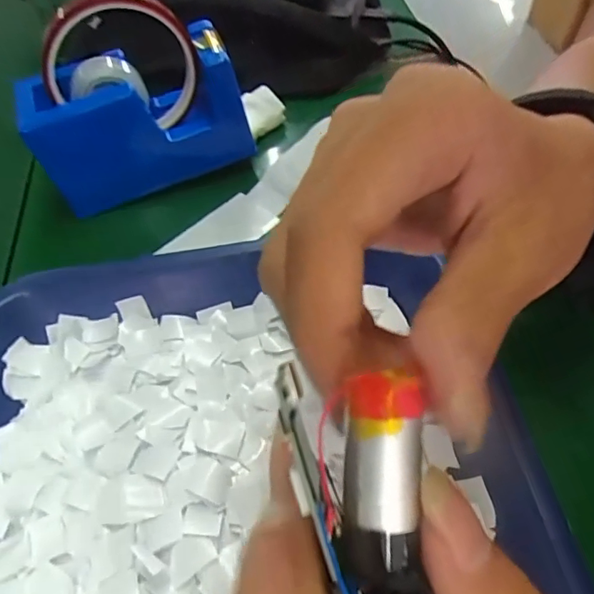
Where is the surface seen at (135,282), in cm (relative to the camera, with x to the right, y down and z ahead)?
(-8.8, -0.8, 27.6)

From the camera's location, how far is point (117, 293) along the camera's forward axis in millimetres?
276

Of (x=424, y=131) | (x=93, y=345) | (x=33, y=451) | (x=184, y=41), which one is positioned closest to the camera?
(x=424, y=131)

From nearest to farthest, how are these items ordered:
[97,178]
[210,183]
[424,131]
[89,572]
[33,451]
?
1. [424,131]
2. [89,572]
3. [33,451]
4. [97,178]
5. [210,183]

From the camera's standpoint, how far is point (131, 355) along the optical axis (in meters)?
0.268

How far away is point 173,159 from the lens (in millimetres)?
338

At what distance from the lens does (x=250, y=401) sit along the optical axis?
0.245 metres

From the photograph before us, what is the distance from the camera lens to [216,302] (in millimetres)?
283

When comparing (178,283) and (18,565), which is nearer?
(18,565)

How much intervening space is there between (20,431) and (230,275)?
0.127 metres

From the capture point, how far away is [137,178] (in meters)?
0.336

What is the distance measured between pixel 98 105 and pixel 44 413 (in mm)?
172

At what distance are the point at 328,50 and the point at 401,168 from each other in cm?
34.3

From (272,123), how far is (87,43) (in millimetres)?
154

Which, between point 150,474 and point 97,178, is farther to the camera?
point 97,178

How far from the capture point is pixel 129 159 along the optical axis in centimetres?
32.5

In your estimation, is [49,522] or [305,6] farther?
[305,6]

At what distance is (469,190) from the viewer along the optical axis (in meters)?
0.127

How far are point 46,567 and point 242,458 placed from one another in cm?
8.7

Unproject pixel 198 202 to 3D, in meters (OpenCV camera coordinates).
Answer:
(-0.074, -0.071, 0.379)

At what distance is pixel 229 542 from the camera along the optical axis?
0.205 metres

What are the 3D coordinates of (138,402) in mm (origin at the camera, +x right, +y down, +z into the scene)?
(-78, 52, 250)

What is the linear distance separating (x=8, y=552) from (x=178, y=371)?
0.335ft
